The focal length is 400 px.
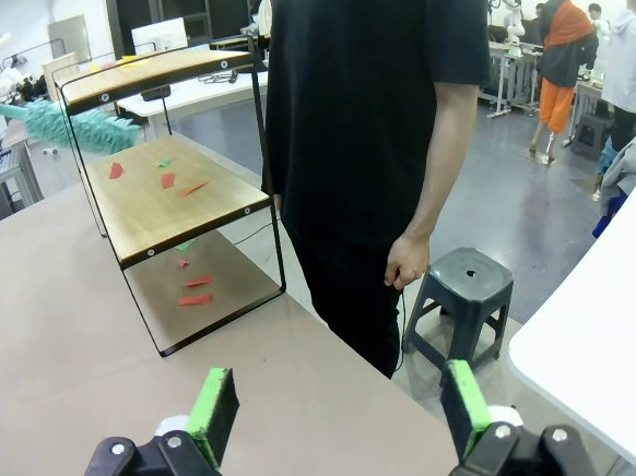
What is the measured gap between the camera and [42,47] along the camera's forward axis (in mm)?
4095

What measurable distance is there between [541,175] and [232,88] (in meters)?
2.35

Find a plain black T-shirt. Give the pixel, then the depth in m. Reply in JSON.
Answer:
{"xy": [373, 114], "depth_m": 0.523}

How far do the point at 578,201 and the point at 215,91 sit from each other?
96.93 inches

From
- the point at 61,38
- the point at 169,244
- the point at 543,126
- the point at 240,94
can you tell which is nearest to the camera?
the point at 169,244

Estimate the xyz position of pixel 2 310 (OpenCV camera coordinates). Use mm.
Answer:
(-603, 131, 570)

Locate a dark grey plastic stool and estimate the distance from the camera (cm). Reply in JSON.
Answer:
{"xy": [466, 284], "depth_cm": 121.1}

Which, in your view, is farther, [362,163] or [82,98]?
[362,163]

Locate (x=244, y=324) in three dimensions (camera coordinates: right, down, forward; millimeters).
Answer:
(-103, 120, 532)

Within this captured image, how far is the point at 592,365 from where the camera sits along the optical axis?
0.42 metres

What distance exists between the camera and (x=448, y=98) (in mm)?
493

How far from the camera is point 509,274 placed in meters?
1.24

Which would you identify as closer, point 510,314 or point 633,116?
point 510,314

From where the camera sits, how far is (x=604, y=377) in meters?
0.40

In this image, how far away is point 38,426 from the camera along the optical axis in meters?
0.38

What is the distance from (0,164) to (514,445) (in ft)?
8.63

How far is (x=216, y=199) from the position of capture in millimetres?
504

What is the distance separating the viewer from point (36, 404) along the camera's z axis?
410mm

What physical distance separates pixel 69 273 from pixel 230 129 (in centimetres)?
353.1
